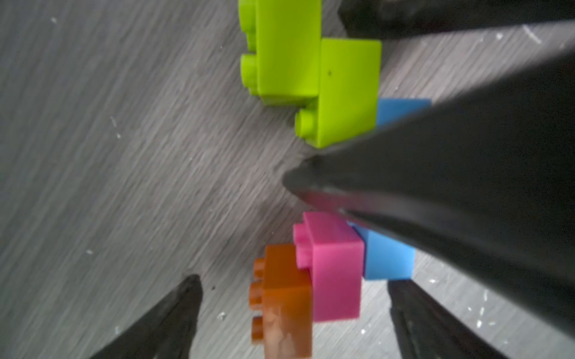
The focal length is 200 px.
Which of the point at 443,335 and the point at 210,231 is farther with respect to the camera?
the point at 210,231

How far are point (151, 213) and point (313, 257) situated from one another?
0.078m

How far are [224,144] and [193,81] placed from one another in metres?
0.028

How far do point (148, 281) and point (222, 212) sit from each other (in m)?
0.050

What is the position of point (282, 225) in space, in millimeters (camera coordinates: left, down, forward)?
(4, 24, 101)

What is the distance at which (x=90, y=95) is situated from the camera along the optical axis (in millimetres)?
85

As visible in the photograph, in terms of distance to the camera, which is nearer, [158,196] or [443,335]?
[443,335]

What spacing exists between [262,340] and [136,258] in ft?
0.235

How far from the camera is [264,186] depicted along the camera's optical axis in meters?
0.097

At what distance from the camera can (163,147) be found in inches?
3.56

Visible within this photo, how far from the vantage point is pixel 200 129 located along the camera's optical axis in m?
0.091

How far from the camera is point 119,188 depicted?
92mm

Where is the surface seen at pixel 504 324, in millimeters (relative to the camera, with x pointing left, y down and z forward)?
(-134, 89, 126)

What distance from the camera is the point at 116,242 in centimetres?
9.5

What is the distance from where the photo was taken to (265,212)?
9.9 centimetres

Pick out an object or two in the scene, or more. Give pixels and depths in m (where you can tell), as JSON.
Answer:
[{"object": "longer blue brick", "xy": [389, 258]}, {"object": "square orange plastic brick", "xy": [285, 298], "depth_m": 0.071}, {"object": "lime green square brick", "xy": [349, 90]}, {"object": "square pink brick", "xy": [336, 273]}]

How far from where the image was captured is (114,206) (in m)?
0.093
